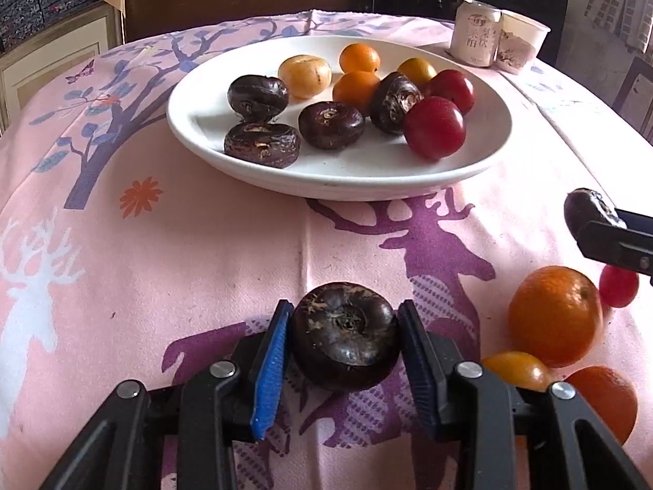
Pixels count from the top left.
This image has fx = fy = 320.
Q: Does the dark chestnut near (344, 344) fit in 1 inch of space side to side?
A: no
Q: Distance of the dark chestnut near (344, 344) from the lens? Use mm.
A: Looks like 98 millimetres.
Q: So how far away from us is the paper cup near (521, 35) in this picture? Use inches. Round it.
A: I'd say 13 inches.
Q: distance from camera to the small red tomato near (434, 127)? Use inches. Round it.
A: Approximately 7 inches.
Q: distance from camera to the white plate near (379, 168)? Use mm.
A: It's about 191 millimetres away.
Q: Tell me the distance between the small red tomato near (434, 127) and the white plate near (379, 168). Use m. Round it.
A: Roughly 0.04 metres.
